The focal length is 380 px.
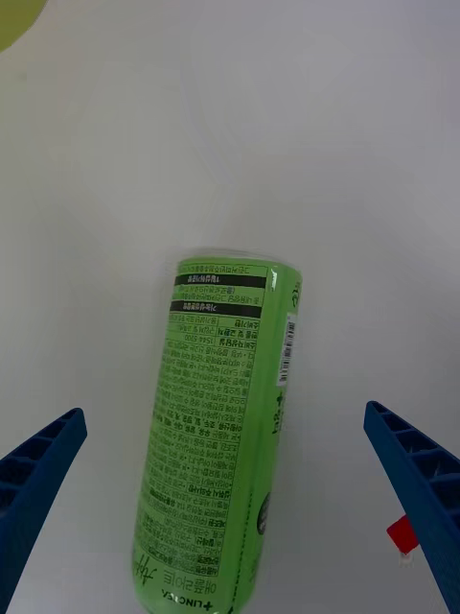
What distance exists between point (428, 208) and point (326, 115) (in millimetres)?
84

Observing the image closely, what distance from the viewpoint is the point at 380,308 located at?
0.215 m

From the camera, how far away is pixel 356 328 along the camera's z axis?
21.5 centimetres

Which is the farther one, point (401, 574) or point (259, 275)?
point (401, 574)

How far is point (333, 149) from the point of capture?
0.228 m

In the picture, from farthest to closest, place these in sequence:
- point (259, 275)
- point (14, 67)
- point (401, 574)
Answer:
point (14, 67), point (401, 574), point (259, 275)

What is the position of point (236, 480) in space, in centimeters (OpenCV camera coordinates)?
(0.3, 7.2, 15.8)

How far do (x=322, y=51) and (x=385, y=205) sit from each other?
10.7 cm

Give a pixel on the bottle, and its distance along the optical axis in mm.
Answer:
(226, 441), 158 mm

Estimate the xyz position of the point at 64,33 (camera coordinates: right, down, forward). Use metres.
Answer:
(-0.101, -0.170, 0.230)

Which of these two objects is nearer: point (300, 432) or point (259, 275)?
point (259, 275)

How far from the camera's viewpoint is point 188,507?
0.516 ft

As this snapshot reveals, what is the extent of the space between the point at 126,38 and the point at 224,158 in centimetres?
9.8

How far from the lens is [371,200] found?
0.224 metres

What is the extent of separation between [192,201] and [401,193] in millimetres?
125

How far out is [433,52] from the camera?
23.7 centimetres

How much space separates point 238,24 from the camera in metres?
0.236

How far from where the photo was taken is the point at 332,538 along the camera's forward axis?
0.201 meters
